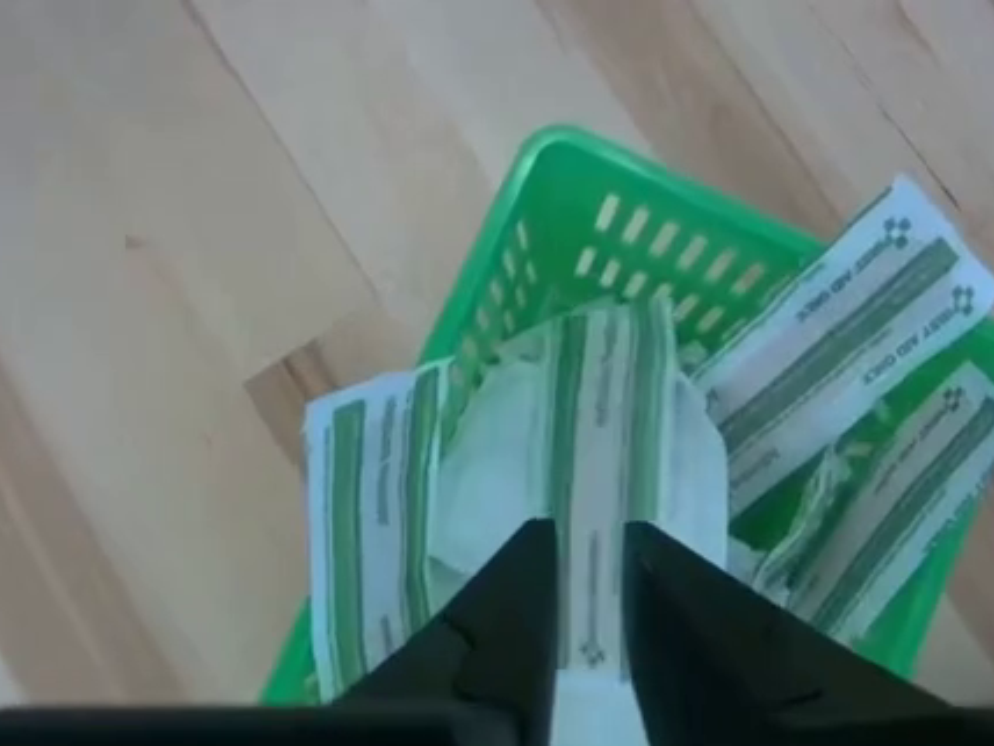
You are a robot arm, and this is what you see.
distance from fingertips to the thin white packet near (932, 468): 8 centimeters.
